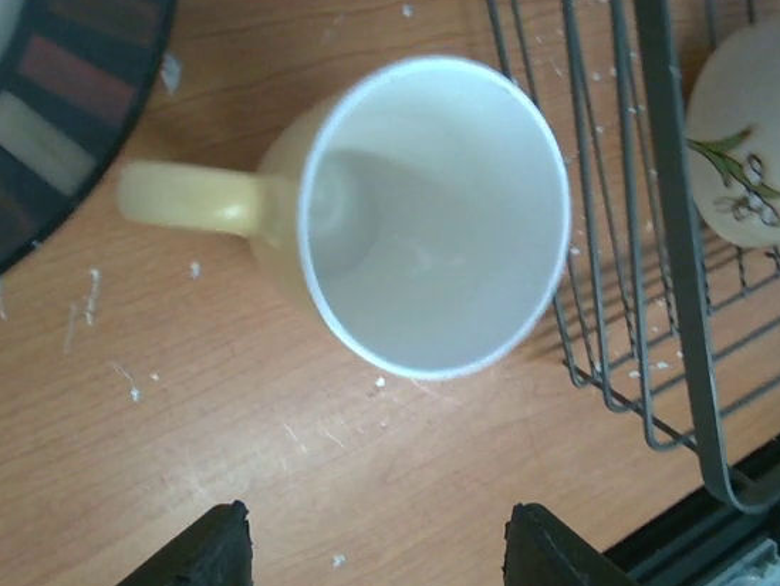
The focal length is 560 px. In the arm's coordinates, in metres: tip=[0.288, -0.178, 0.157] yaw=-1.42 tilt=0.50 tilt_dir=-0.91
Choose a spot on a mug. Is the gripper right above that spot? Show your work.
Mug: pixel (435, 226)
Spot straight below the gripper: (222, 355)
Gap right in the picture ~ 0.068 m
Gap up in the picture ~ 0.051 m
Picture right, in the arm's axes = (cos(yaw), sin(yaw)) = (cos(-1.42), sin(-1.42)) = (0.150, -0.989)
Picture up, in the arm's axes = (-sin(yaw), cos(yaw)) = (0.989, 0.150)
Move = gap right * picture right + gap up * picture up = 0.068 * (0.150, -0.989) + 0.051 * (0.989, 0.150) = (0.061, -0.060) m
New position = tip + move = (0.288, -0.178) + (0.061, -0.060) = (0.349, -0.238) m
Distance to move = sqrt(0.061**2 + (-0.060)**2) = 0.086 m
Lined up (within 0.02 m)? 0.086 >= 0.02, so no
